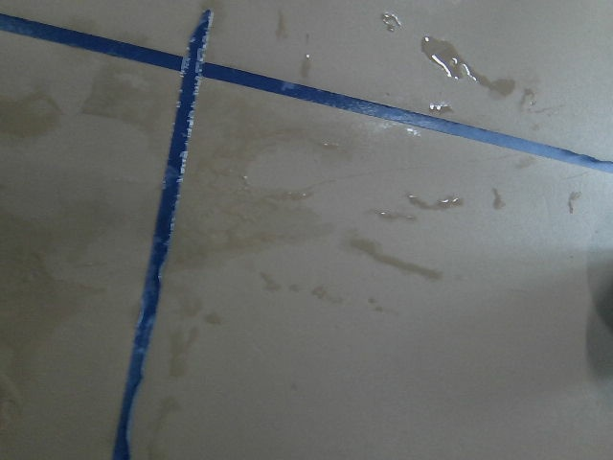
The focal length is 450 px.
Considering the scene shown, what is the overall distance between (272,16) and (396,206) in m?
0.15

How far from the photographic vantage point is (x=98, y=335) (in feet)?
0.83

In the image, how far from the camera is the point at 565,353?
33.6 centimetres

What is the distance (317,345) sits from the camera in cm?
28.7

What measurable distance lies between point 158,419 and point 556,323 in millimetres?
289

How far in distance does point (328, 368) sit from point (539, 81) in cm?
27.9

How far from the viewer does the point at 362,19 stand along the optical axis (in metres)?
0.32

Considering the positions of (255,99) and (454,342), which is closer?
(255,99)

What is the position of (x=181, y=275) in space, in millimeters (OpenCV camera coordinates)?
(-76, 26, 269)

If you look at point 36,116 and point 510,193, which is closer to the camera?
point 36,116

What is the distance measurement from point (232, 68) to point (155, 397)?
0.685 feet

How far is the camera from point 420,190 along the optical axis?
318mm

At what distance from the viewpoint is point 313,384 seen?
0.28 m

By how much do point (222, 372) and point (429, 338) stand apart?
14.1 centimetres

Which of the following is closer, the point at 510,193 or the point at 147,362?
the point at 147,362

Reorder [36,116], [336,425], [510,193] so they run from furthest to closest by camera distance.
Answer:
[510,193] → [336,425] → [36,116]

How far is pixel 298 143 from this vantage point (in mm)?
297

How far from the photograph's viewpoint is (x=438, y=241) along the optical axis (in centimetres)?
31.7

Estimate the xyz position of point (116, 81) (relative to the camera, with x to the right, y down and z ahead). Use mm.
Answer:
(-116, -92, 270)

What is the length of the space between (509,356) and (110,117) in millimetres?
314

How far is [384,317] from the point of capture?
0.30m

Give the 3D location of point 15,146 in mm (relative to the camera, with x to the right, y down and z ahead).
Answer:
(-166, -49, 253)

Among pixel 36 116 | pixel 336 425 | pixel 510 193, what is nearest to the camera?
pixel 36 116
